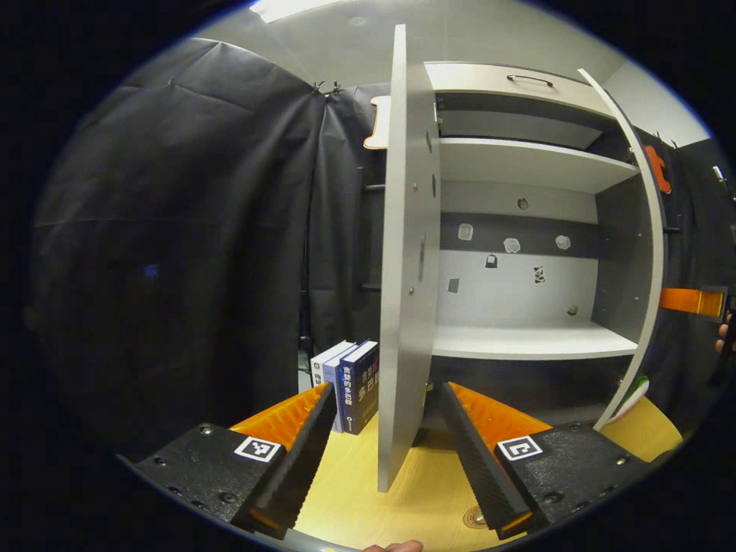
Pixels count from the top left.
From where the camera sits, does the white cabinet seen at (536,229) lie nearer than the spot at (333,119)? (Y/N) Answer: Y.
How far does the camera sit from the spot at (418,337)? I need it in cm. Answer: About 23.8 cm.
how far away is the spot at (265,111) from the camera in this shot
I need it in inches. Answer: About 21.2 in.
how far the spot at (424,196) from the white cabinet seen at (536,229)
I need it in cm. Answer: About 51.2 cm.
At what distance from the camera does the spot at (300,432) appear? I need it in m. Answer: About 0.084 m.
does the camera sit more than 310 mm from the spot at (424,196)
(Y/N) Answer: N.
